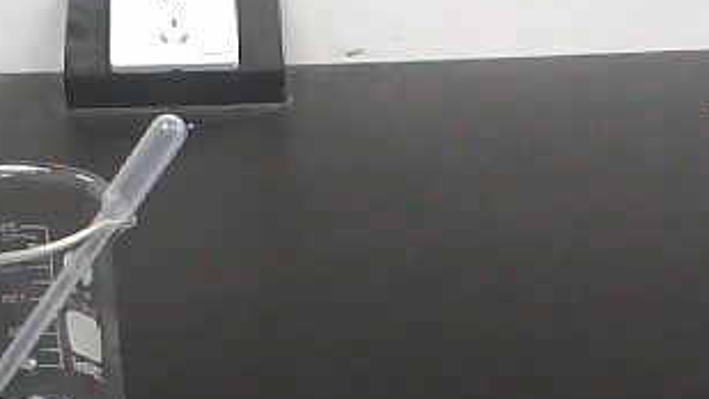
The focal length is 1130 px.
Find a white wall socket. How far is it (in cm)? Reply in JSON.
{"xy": [173, 17], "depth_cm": 77.7}
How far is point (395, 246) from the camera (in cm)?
56.2
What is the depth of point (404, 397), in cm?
43.7
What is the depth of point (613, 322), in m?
0.488
